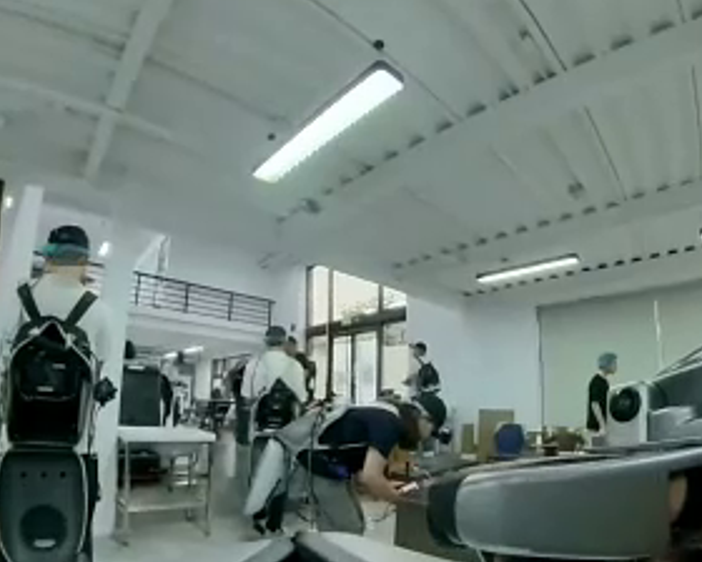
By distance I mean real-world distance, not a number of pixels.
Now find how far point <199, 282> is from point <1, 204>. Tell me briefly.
The straight-line distance between point <1, 204> and point <199, 282> is 273.2 centimetres.
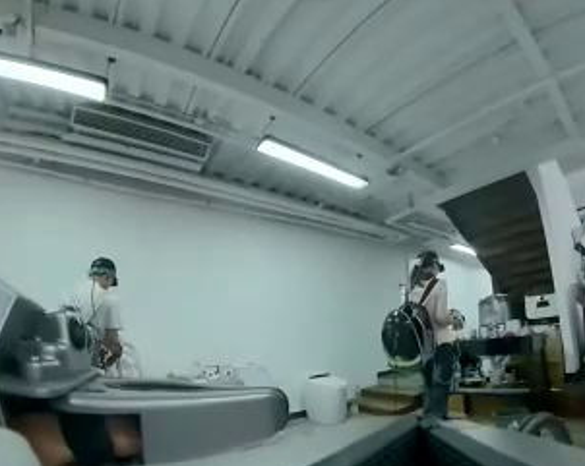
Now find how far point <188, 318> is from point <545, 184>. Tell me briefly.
The straight-line distance between point <545, 184> and point <188, 318> is 398.3 centimetres.
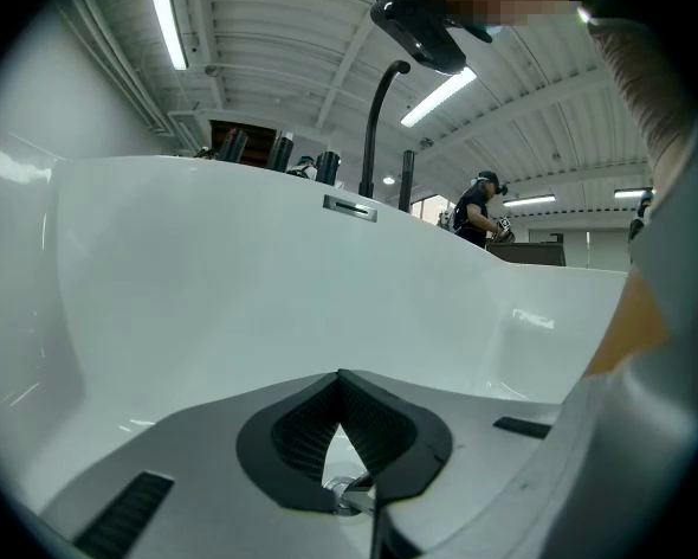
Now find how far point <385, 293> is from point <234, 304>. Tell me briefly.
The straight-line distance between point <234, 304> and point <385, 293> is 28.0 centimetres.
